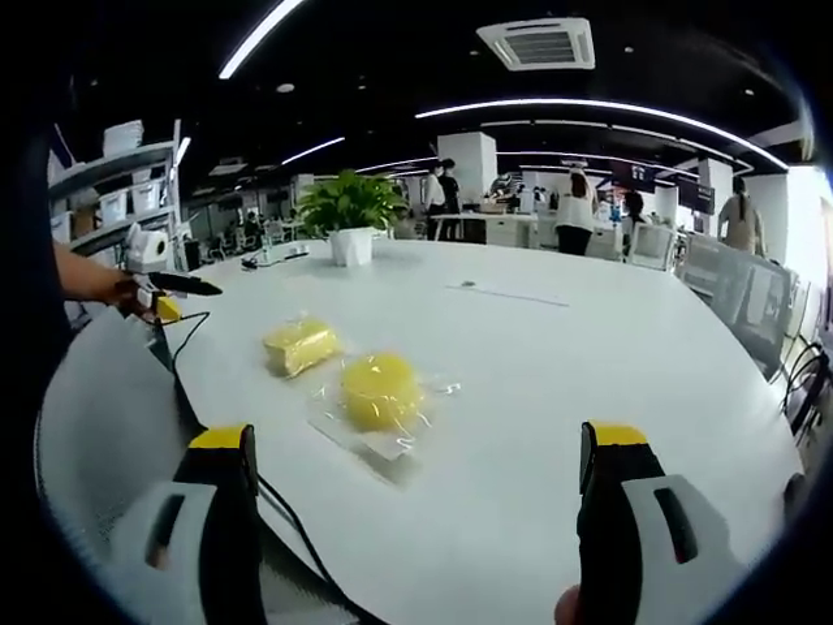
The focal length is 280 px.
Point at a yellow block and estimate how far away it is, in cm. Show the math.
Position in the image: (383, 393)
Edges: (343, 397), (420, 387)
Size in the image = √((420 − 343)² + (397 − 387)²) = 78 px
Real size ≈ 7.5 cm
Distance from the camera = focal length × real size ÷ size in the image = 280 × 7.5 ÷ 78 = 26.9 cm
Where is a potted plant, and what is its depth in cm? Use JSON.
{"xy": [342, 208], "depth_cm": 79.8}
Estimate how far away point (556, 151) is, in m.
4.63
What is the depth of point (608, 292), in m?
0.62
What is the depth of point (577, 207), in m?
2.09
